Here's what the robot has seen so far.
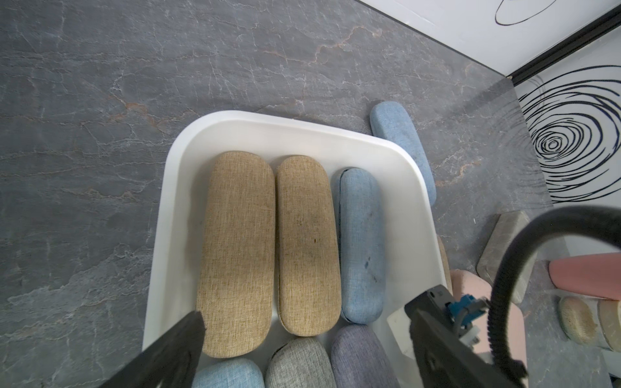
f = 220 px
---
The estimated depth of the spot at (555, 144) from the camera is 587 mm.
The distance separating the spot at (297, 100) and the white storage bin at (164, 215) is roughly 217 mm.
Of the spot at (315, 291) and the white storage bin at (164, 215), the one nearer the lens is the white storage bin at (164, 215).
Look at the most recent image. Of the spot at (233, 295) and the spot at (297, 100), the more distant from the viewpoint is the spot at (297, 100).
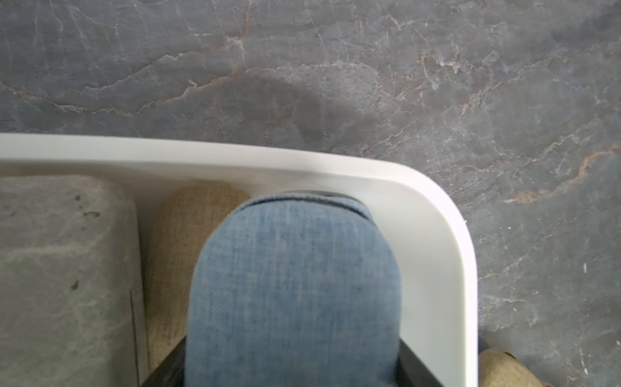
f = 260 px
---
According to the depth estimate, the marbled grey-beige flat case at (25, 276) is 73 mm from the camera.
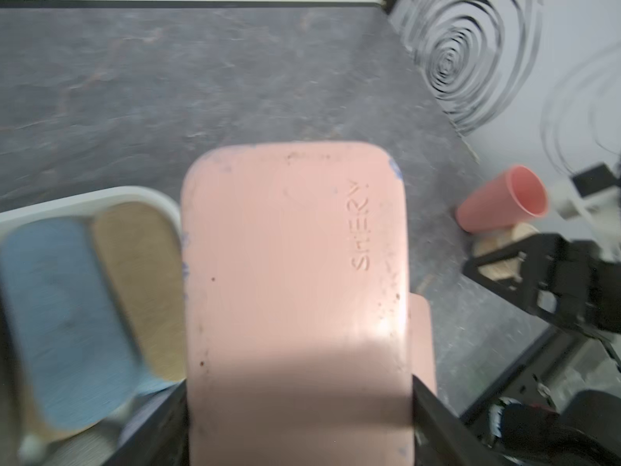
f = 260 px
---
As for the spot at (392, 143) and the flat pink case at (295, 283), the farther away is the spot at (392, 143).
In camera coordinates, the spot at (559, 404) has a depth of 397 mm.
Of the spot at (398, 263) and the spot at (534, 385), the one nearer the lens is the spot at (398, 263).
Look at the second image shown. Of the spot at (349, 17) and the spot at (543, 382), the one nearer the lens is the spot at (349, 17).
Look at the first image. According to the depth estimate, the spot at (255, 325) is 171 mm from the camera.
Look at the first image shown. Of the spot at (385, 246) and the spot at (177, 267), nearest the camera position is the spot at (177, 267).
